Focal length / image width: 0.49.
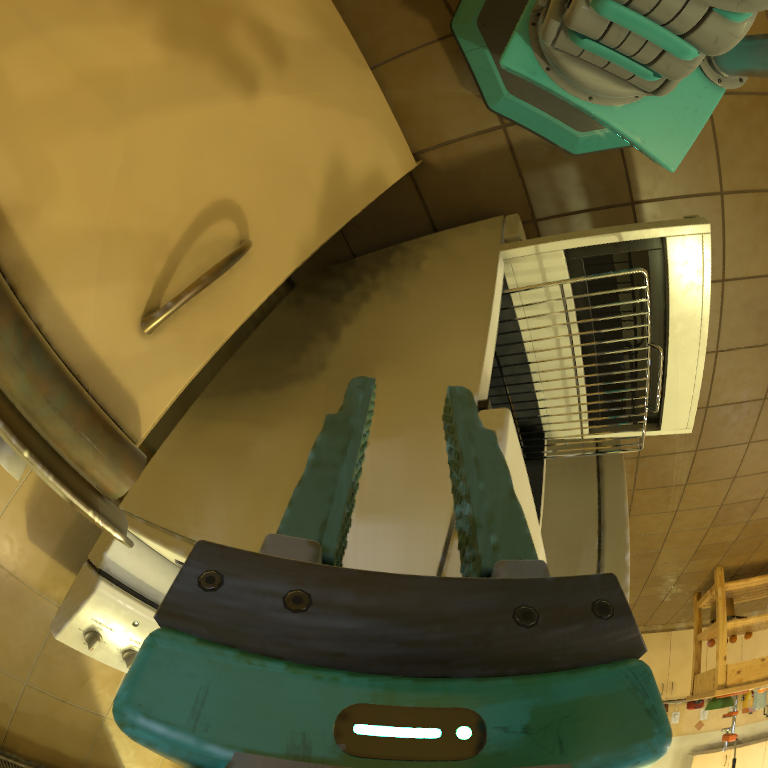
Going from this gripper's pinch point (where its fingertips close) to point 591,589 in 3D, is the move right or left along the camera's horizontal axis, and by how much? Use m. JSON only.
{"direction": "right", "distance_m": 0.026}

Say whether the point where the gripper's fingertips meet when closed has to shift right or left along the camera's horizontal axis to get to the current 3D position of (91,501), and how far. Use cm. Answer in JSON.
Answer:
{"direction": "left", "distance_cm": 19.2}

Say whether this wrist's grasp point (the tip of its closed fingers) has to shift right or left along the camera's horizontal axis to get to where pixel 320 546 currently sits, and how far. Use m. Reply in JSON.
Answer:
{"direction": "left", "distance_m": 0.025}

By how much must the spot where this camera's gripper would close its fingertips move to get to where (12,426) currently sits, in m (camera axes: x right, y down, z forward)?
(-0.224, 0.018, -0.030)

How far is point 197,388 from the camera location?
85.0cm

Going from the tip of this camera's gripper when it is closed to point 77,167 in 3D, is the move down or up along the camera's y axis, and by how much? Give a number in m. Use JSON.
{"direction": "up", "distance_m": 0.153}

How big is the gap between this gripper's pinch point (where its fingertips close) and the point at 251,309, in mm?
199

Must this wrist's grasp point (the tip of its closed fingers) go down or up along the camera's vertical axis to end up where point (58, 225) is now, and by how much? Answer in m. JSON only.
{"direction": "up", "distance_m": 0.106}

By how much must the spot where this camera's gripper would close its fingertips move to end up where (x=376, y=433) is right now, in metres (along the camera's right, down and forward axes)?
(-0.020, 0.047, 0.236)

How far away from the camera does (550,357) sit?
0.747 meters

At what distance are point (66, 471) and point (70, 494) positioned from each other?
0.016m

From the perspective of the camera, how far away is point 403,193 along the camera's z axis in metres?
0.866

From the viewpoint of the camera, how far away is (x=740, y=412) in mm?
903

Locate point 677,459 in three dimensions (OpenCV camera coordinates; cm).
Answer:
(116.3, 29.9, 114.9)

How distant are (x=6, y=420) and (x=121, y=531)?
0.101 meters

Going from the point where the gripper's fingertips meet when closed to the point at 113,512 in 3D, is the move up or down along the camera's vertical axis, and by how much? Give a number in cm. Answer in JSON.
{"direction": "down", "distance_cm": 7.5}

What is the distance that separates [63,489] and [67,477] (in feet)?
0.038

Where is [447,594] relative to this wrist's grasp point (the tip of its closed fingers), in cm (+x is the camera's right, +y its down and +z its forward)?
(-0.1, 2.8, -11.3)

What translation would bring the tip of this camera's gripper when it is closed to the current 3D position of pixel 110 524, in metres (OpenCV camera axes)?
(-0.179, 0.080, 0.008)

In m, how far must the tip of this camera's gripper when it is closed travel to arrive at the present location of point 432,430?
0.210
